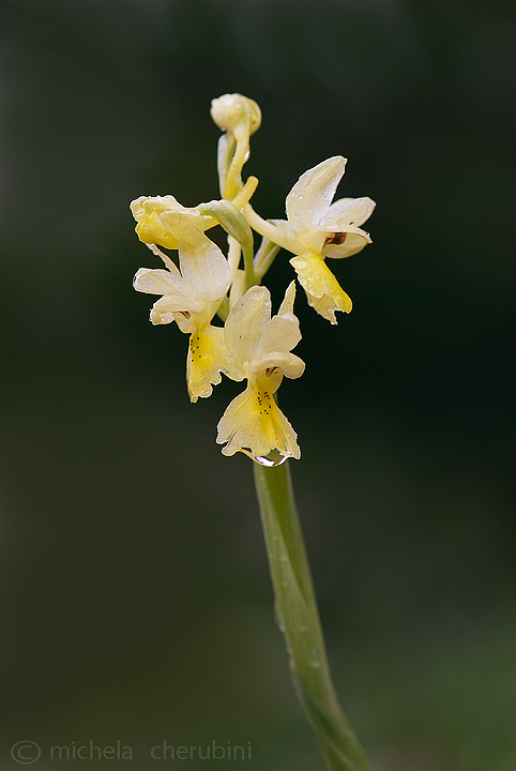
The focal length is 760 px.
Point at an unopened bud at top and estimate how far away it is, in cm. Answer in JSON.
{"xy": [236, 115], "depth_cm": 11.0}
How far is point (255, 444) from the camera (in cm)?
9.6
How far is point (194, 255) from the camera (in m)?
0.096
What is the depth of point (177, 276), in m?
0.098
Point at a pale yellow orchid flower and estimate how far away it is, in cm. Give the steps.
Position in the image: (260, 374)
Edges: (256, 459), (264, 288)
Apparent size = √((264 − 256)² + (459 − 288)²) = 171 px
Actual size ≈ 2.2 cm
Depth = focal length × actual size ÷ apparent size = 760 × 2.2 ÷ 171 = 9.8 cm
